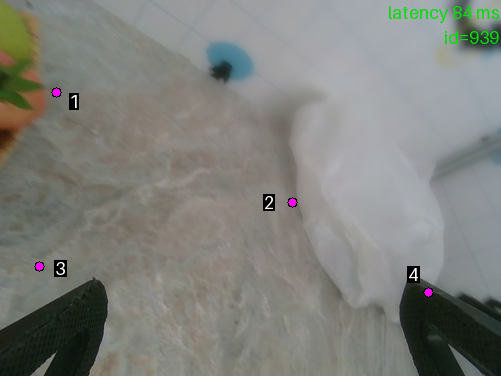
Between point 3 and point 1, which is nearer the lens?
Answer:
Closer: point 3
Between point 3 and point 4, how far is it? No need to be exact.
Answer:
Best guess: 260 mm.
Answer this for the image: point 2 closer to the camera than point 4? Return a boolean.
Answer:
false
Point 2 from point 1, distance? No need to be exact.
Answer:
Roughly 355 mm in a straight line.
